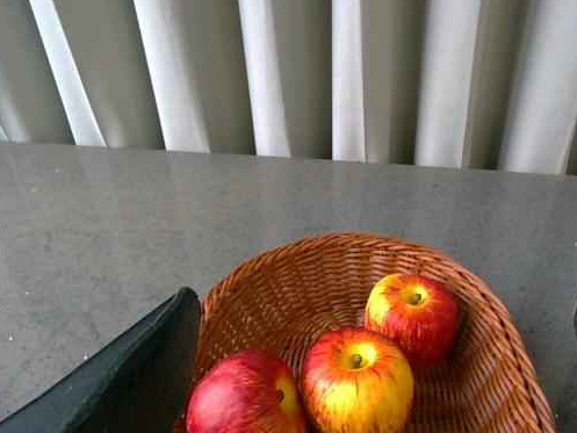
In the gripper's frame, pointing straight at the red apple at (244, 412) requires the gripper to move down.
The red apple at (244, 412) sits 7in from the gripper's fingertips.
